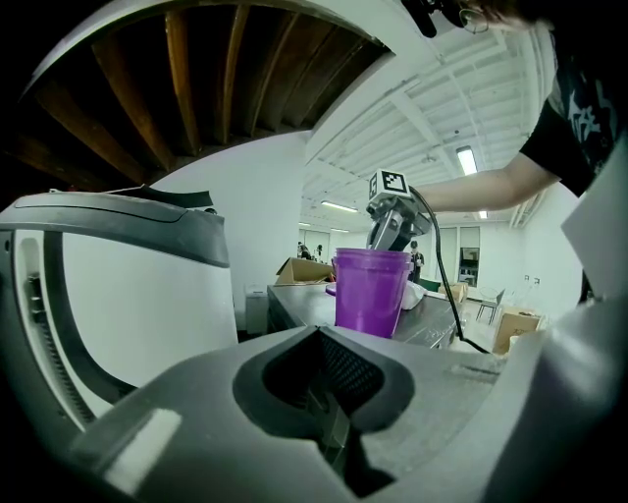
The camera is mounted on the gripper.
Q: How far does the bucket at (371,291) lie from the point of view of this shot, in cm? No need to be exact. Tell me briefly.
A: Estimated at 24 cm.
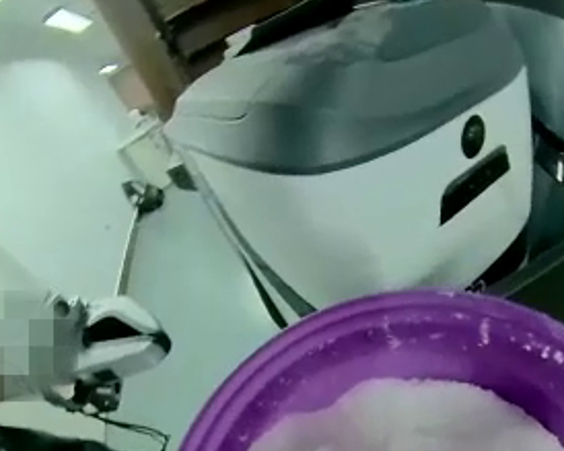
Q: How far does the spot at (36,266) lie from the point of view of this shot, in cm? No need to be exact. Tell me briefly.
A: Estimated at 189 cm.
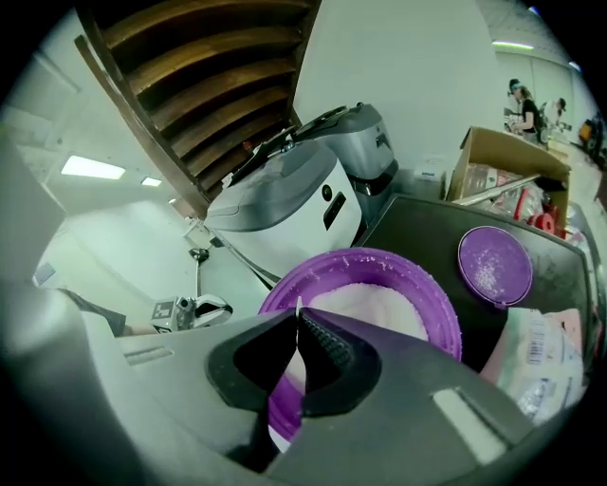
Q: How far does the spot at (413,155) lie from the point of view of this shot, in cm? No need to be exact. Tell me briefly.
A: Estimated at 87 cm.
